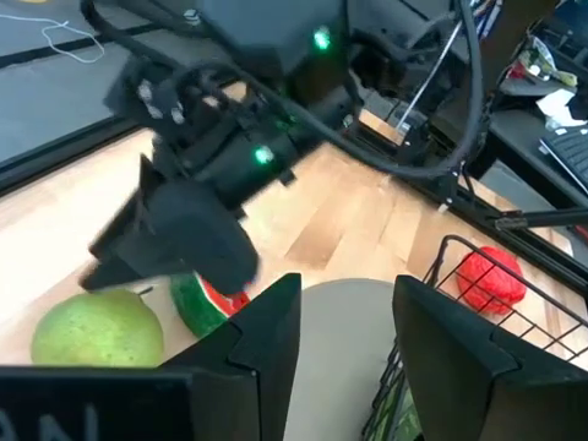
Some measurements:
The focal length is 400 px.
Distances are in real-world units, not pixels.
So how far is pixel (156, 119) from pixel (278, 292)?

~0.172 m.

Calculate the distance from pixel (99, 197) to pixel (540, 325).

~0.619 m.

distance from camera to pixel (577, 170)?

~0.872 m.

How far is pixel (309, 368) away from pixel (580, 359)?

~0.443 m.

